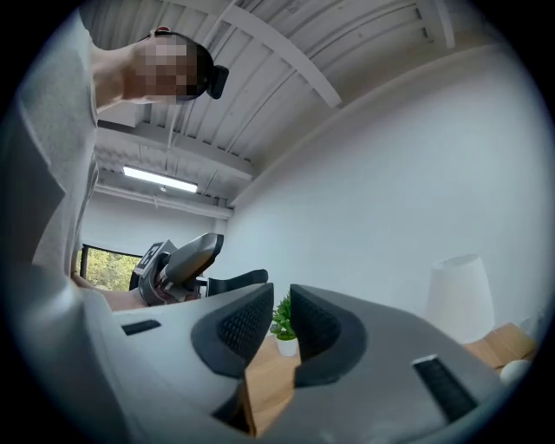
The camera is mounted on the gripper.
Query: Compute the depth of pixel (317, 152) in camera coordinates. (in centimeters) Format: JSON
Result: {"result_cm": 144}
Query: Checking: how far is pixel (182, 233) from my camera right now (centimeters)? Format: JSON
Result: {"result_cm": 285}
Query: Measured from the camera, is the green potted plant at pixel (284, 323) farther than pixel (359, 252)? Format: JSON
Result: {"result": false}
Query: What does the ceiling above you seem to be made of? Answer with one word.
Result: Metal
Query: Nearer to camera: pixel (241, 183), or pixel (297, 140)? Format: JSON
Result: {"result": "pixel (297, 140)"}
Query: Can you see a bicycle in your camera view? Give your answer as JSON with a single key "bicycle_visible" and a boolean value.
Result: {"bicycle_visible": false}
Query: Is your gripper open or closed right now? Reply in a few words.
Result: Slightly open
